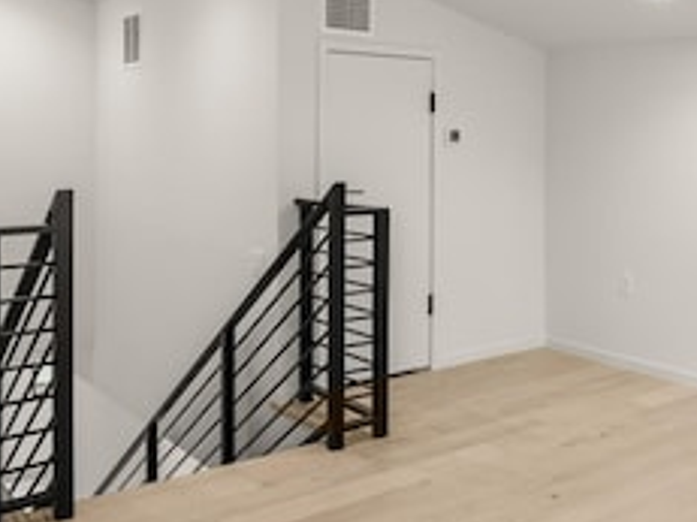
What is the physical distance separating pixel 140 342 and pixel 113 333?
621 mm

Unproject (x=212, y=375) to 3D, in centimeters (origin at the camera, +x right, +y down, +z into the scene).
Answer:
(-71, 61, 541)

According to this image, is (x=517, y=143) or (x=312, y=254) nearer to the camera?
(x=312, y=254)

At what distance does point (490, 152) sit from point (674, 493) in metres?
2.66

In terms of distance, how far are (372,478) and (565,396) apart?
1506mm

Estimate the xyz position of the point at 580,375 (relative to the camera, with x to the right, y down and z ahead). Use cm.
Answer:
(136, 66, 523)

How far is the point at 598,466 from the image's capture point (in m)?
3.78

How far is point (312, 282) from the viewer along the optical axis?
14.8 ft

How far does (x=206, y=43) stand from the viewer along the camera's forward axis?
5605 millimetres

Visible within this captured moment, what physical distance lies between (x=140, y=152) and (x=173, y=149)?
2.13ft

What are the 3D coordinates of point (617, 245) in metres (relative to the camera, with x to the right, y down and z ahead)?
(1.65, -0.09, 5.36)

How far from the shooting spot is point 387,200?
17.2 ft

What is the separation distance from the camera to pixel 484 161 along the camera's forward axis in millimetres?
5569

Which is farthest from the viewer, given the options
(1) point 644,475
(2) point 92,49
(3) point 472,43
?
(2) point 92,49

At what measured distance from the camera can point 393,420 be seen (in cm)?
450

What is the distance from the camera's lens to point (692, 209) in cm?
483

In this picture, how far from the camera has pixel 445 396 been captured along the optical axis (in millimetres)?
4891

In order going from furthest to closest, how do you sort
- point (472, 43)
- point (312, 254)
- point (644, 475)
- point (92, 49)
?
1. point (92, 49)
2. point (472, 43)
3. point (312, 254)
4. point (644, 475)

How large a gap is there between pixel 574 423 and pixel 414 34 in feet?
7.77

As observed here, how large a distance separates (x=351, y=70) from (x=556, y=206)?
5.55 ft

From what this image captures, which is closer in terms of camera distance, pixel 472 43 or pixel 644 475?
pixel 644 475

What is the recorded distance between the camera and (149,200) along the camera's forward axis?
6.56 metres

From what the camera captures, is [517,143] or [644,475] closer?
[644,475]
